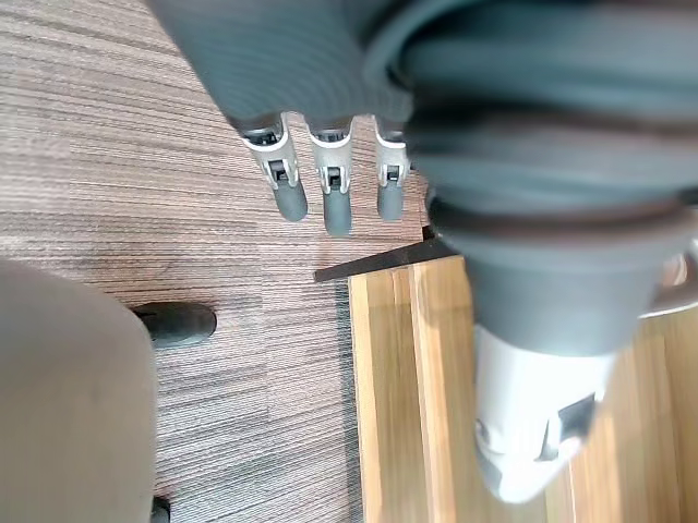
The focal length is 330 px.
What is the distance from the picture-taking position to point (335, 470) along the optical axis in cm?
62.2

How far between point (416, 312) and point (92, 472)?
1.085 ft

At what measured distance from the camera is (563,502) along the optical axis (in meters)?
0.263

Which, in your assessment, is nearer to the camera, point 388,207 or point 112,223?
point 388,207

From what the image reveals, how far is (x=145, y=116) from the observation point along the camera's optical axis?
1.668 feet

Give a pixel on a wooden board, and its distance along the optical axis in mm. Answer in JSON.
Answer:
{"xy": [405, 415], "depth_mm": 569}

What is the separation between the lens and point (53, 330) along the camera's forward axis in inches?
5.56

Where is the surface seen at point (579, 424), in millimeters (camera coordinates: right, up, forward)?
(42, -29, 62)

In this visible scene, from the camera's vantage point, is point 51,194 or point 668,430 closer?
point 668,430

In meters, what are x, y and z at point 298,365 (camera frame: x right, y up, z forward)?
(-0.109, -0.172, 0.601)

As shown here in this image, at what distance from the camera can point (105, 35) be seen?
1.605 ft

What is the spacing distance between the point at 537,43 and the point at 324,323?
0.614 m

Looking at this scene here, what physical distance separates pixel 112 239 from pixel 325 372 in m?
0.408

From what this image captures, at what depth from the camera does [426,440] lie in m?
0.393

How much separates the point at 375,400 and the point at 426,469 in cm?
17.9

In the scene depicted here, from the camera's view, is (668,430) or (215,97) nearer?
(215,97)

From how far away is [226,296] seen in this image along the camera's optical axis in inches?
21.55

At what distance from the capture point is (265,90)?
7.9 cm
